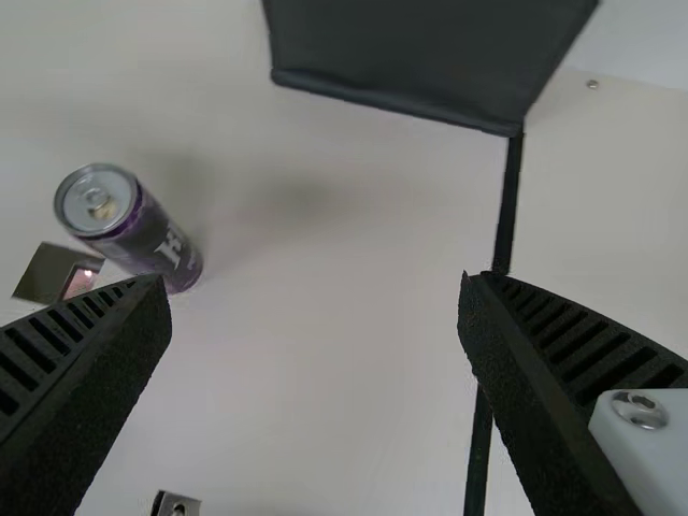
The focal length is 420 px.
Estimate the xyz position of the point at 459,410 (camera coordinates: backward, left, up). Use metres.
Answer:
(-0.389, -0.106, -0.141)

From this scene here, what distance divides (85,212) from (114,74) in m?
0.305

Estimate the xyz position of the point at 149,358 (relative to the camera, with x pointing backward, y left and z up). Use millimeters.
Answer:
(-101, 47, -24)

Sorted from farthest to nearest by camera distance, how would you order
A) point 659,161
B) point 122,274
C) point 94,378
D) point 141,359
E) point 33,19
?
point 33,19
point 659,161
point 122,274
point 141,359
point 94,378

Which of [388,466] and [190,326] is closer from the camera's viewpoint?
[388,466]

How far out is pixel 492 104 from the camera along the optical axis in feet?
1.502

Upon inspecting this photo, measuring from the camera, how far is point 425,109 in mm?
478

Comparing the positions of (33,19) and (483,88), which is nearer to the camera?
(483,88)

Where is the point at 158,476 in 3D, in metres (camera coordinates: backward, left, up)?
(-0.362, 0.161, -0.190)

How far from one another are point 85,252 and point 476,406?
41.5cm

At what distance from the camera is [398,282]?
0.427 metres

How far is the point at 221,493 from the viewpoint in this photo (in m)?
0.360

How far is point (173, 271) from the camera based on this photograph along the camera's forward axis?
372 mm

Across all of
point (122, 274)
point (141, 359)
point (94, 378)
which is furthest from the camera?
point (122, 274)

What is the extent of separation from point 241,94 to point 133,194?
0.257m

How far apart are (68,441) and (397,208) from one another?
40.6cm

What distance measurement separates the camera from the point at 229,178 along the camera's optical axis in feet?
1.503

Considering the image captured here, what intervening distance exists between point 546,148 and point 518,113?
5.7 centimetres

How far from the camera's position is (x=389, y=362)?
401 mm

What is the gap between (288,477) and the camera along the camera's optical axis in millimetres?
365

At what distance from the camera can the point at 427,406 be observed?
389 mm

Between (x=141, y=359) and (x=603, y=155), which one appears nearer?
(x=141, y=359)

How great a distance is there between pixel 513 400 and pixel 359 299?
1.113 feet
